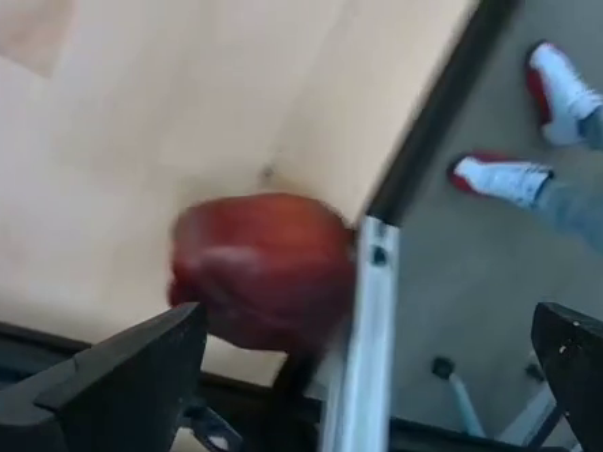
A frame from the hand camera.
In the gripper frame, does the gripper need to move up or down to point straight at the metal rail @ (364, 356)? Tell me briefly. The gripper should go down.
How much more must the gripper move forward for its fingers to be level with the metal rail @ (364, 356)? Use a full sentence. The forward offset of the metal rail @ (364, 356) from the gripper's fingertips along the gripper's pointing direction is 6.2 cm.
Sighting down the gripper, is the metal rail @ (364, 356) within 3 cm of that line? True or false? False
